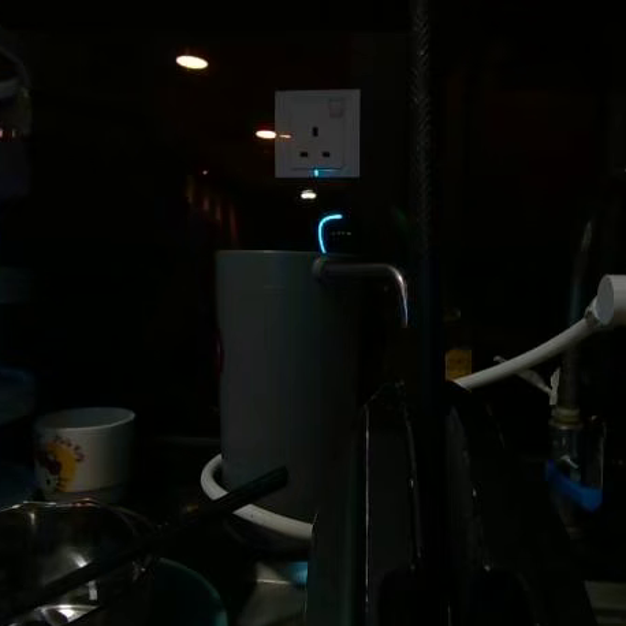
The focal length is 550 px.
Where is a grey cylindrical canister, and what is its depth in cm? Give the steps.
Pixel: (286, 321)
Endpoints: (286, 252), (286, 514)
Size in pixels = 514 - 252 = 262 px
Real size ≈ 20.3 cm
Distance from the camera = focal length × real size / size in pixels = 550 × 20.3 / 262 = 42.6 cm
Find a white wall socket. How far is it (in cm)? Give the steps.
Pixel: (316, 122)
Endpoints: (317, 90), (317, 177)
Size in pixels = 177 - 90 = 87 px
Real size ≈ 7.8 cm
Distance from the camera = focal length × real size / size in pixels = 550 × 7.8 / 87 = 49.3 cm
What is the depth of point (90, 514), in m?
0.333
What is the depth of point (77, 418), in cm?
53.3
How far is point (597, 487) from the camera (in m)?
0.405
